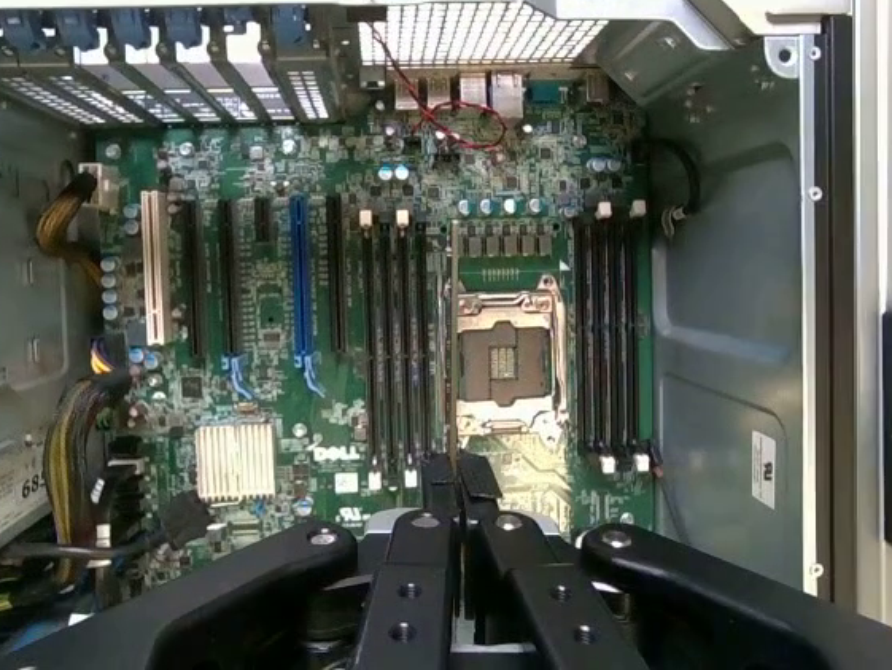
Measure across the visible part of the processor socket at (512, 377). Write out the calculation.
Actual span ≈ 8.2 cm
Edges: (512, 293), (512, 432)
Apparent span = 432 - 293 = 139 px
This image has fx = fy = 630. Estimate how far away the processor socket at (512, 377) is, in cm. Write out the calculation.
Distance from the camera = focal length × actual span / apparent span = 630 × 8.2 / 139 = 37.2 cm
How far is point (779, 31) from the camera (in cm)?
22.3
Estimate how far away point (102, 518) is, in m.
0.325
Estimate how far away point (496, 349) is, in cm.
37.0
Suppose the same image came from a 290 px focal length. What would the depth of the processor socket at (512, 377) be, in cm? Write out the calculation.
Distance from the camera = focal length × actual span / apparent span = 290 × 8.2 / 139 = 17.1 cm
